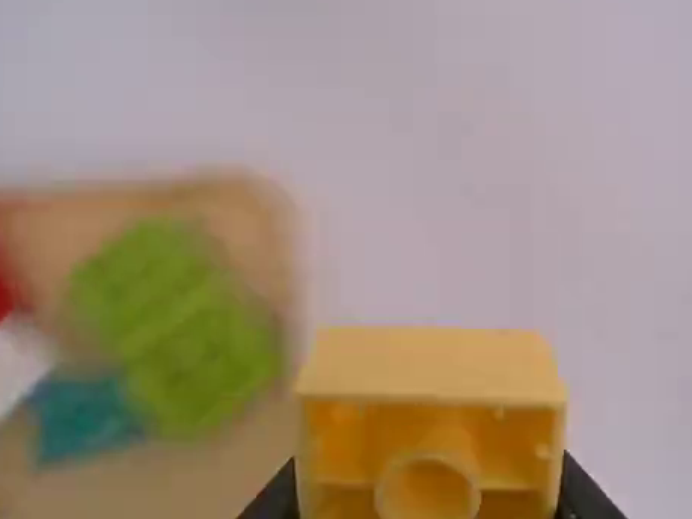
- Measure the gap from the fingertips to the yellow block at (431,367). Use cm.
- 2.5cm
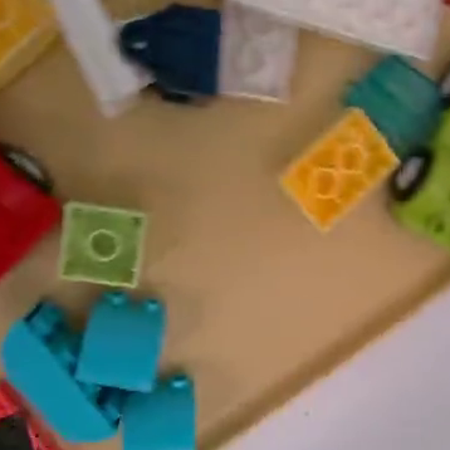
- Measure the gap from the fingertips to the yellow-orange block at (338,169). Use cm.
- 14.7cm
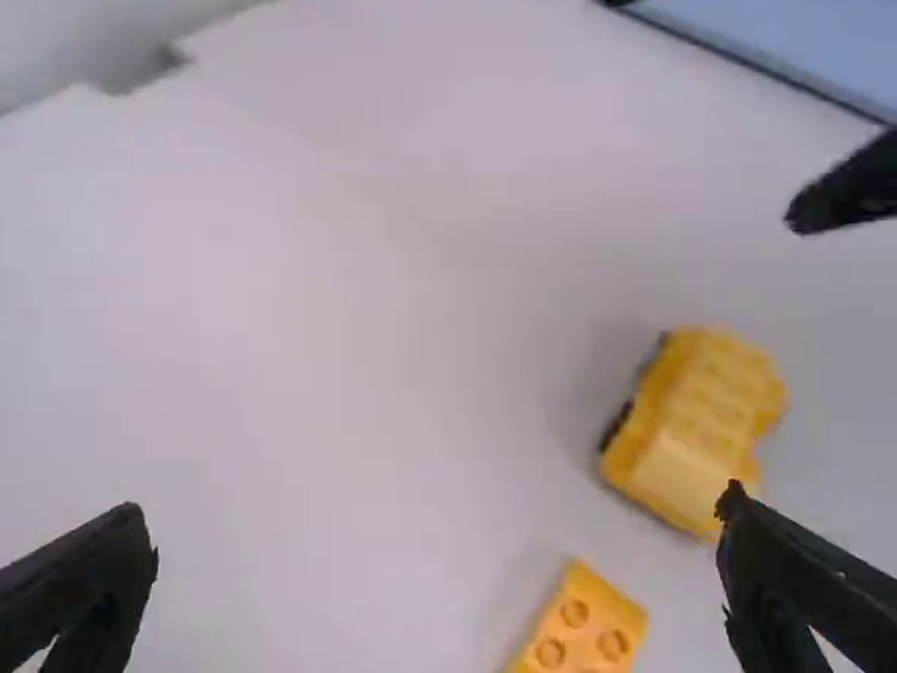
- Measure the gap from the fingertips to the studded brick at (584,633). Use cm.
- 13.9cm
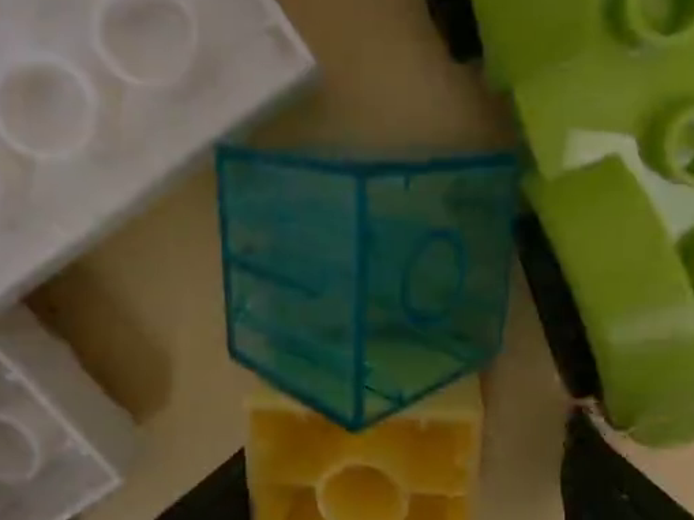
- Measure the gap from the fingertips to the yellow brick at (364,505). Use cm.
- 2.2cm
